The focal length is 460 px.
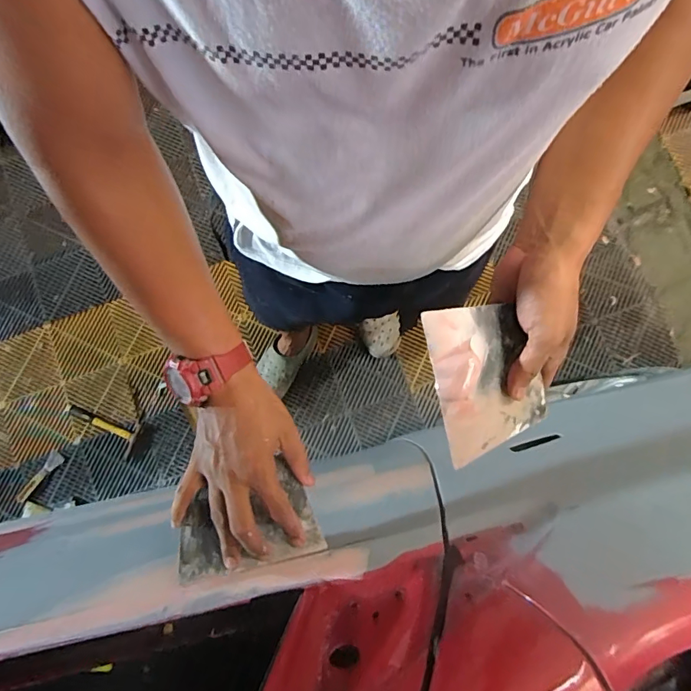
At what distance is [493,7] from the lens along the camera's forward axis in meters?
0.200

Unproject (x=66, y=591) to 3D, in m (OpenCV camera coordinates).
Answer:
(-0.292, 0.257, 0.489)

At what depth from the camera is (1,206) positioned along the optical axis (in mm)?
1568

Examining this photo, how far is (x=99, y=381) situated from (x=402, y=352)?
95.7cm

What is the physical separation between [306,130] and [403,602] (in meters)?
0.398

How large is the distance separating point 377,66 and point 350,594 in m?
0.434

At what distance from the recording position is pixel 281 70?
235mm

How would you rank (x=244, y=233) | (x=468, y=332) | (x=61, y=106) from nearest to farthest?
(x=61, y=106) < (x=468, y=332) < (x=244, y=233)

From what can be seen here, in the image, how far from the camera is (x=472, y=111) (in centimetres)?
26.3

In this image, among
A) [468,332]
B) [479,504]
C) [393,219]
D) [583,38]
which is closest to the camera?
[583,38]

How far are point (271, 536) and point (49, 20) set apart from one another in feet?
1.428

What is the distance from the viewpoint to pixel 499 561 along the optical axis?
418mm

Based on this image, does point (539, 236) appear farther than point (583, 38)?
Yes

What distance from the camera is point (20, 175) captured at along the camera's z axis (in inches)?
62.42

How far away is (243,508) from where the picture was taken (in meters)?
0.425

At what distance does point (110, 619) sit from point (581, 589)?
0.419 metres

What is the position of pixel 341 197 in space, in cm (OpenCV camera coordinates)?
(-0.3, -11.1, 33.8)

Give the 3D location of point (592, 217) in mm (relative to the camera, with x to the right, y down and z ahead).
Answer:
(199, -104, 364)

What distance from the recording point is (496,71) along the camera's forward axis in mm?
234

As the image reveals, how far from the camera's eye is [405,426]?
1.399 m

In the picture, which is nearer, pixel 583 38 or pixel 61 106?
pixel 583 38

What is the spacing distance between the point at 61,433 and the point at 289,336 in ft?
2.542
